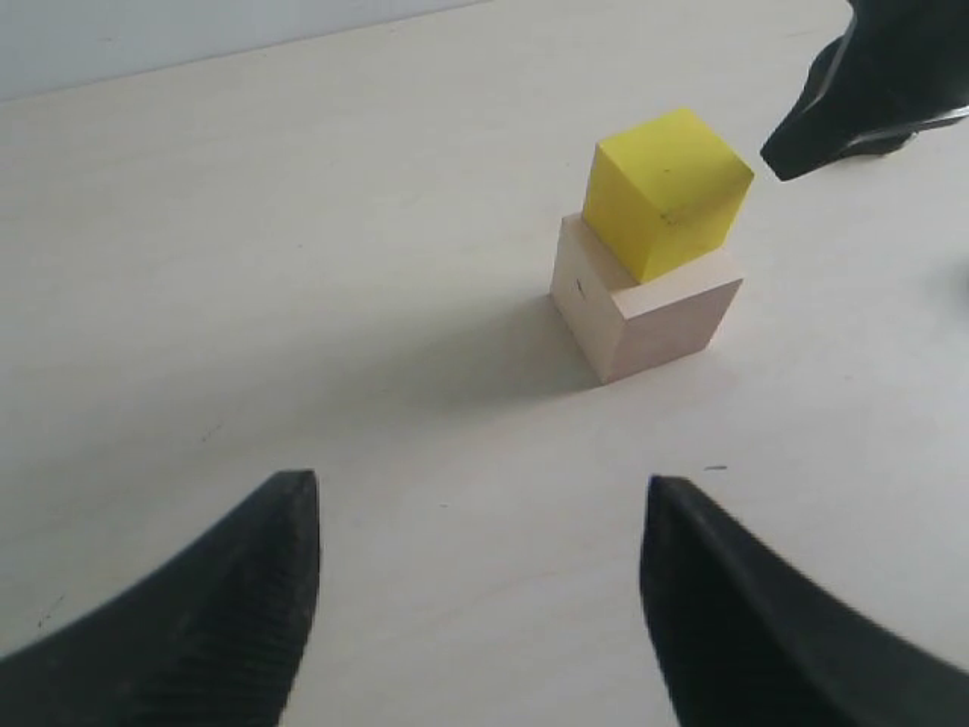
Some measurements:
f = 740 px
**If a plan requires the small wooden cube seen at (x=633, y=326) to be left of the gripper in the camera view, is that requirement met?**
no

**To drag the small wooden cube seen at (x=633, y=326) toward the centre of the photo, which way should it be pulled, left or right?**
left

**If the yellow cube seen at (x=668, y=182) were pushed a little toward the left edge of the frame, would it get farther from the centre?**
no

